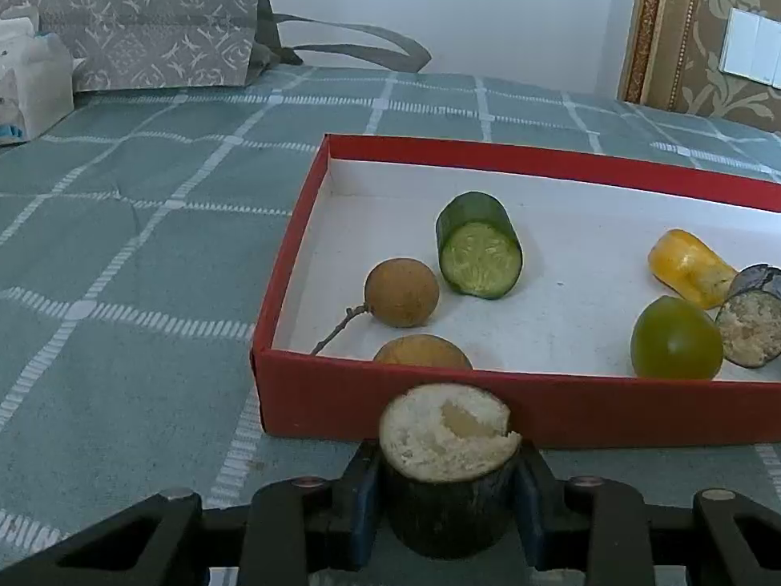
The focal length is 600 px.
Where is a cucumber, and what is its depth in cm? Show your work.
Location: (481, 256)
Endpoints: (438, 251), (518, 240)
Size in the image = sqrt((518 - 438)^2 + (251 - 240)^2) = 81 px
Actual size ≈ 3.2 cm
Distance from the camera = focal length * actual size / size in the image = 600 * 3.2 / 81 = 23.7 cm
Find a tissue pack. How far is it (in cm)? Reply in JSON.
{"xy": [1, 93], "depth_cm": 33.3}
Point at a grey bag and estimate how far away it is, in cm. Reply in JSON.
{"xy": [138, 21], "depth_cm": 44.0}
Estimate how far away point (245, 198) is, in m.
0.31
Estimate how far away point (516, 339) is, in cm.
22.9
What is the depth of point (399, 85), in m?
0.55
